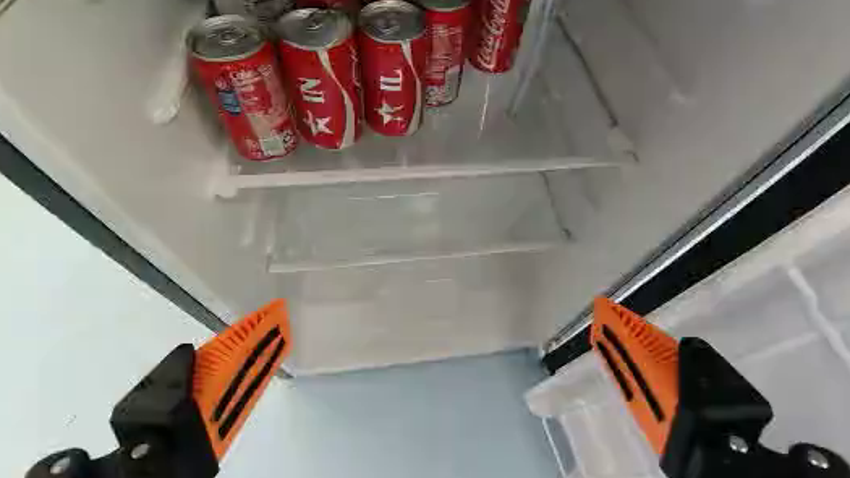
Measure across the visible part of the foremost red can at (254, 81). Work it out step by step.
Actual span: about 5.2 cm
Opposite edges: (215, 104), (277, 69)
Span in the image = sqrt((277 - 215)^2 + (104 - 69)^2) = 71 px
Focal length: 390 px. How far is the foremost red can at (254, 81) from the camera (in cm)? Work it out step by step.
Depth = focal length * actual span / span in the image = 390 * 5.2 / 71 = 28.6 cm
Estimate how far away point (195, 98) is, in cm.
30.8
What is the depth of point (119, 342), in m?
0.614
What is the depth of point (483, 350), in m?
0.652
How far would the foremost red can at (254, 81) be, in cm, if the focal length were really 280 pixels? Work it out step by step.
Depth = focal length * actual span / span in the image = 280 * 5.2 / 71 = 20.5 cm
